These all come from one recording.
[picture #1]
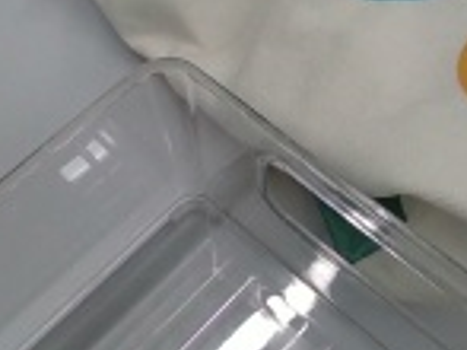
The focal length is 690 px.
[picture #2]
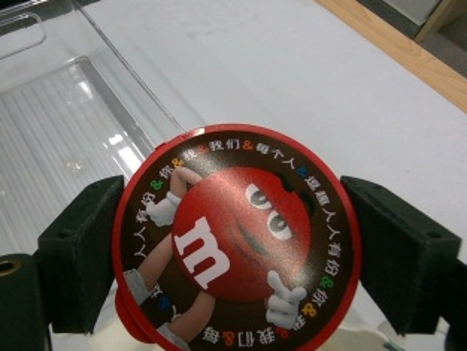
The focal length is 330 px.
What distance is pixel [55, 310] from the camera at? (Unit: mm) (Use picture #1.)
226mm.
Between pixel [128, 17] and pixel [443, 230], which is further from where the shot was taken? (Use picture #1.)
Pixel [128, 17].
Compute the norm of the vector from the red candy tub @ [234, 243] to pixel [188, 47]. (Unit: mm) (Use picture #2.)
356mm.
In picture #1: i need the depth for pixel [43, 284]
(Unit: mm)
230mm.
